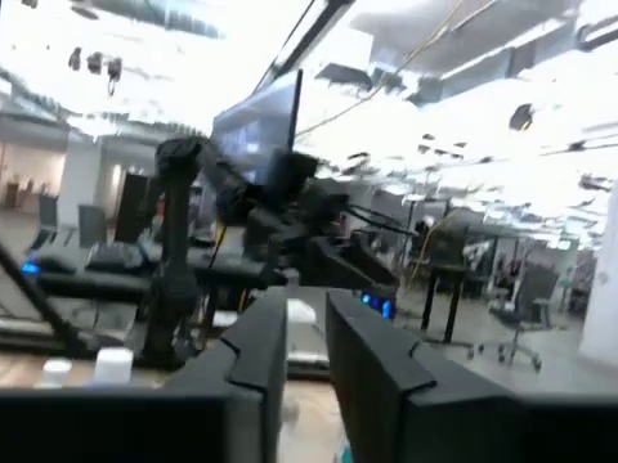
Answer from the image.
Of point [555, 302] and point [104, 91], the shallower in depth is point [104, 91].
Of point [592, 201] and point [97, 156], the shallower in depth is point [97, 156].
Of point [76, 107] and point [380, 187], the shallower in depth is point [76, 107].
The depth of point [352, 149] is 4.60 meters.
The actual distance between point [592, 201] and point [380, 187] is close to 2.26 meters.
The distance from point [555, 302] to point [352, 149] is 2.80 meters.
